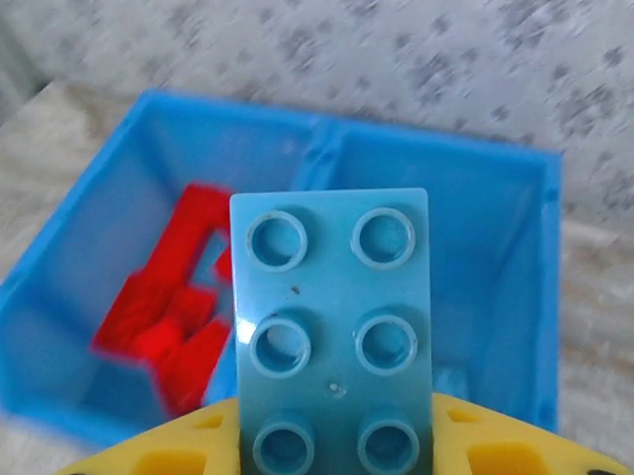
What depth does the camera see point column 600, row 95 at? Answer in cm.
I'd say 32.7 cm.
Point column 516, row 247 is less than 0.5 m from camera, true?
Yes
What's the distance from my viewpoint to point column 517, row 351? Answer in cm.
26.5 cm from the camera.
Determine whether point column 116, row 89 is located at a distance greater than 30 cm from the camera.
Yes
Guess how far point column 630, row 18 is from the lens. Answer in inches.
11.1 in or so.
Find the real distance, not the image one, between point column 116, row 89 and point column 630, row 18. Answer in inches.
It's about 19.9 in.
